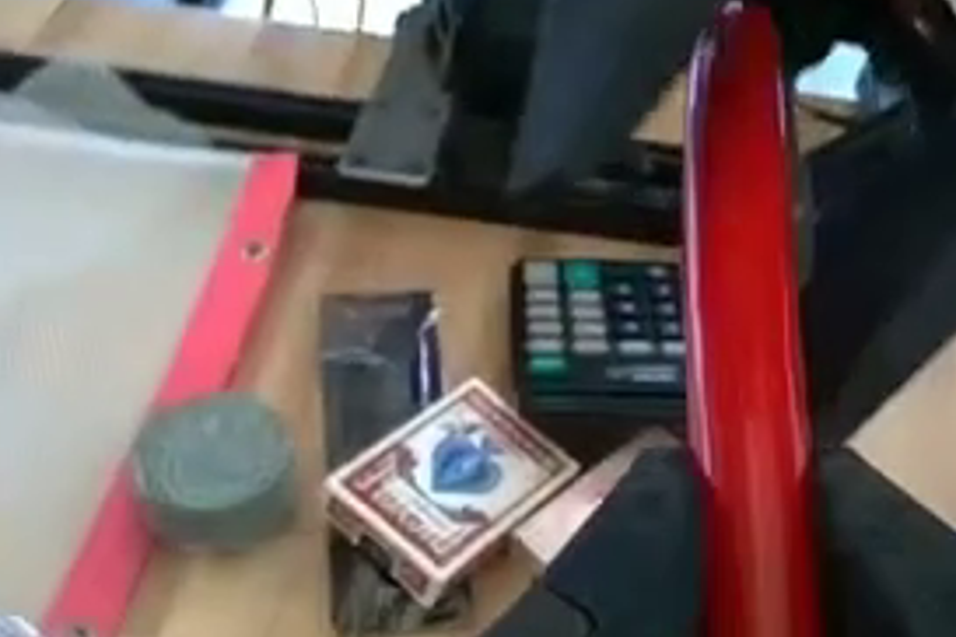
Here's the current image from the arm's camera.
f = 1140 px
**Question:** Edge to edge, how wide is the round grey-green tin at x=222, y=470?
**Answer:** Looks like 2.6 in.

**Question:** For this photo, is the dark calculator at x=604, y=330 or the round grey-green tin at x=222, y=470 closer to the camera?
**Answer:** Closer: the round grey-green tin

**Question:** Kindly provide the distance between the small blue-and-white printed card box at x=446, y=477 and the dark calculator at x=604, y=330.
**Answer:** I get 4.5 in.

**Question:** How far away from the viewer does the small blue-and-white printed card box at x=446, y=477 sit?
**Answer:** Roughly 19.3 in.

